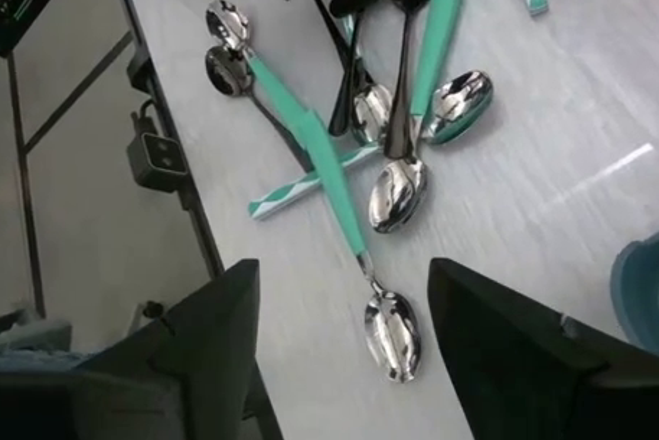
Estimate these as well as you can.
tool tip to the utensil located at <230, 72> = 14 in
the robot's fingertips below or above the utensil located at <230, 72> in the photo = below
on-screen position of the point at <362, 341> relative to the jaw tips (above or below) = below
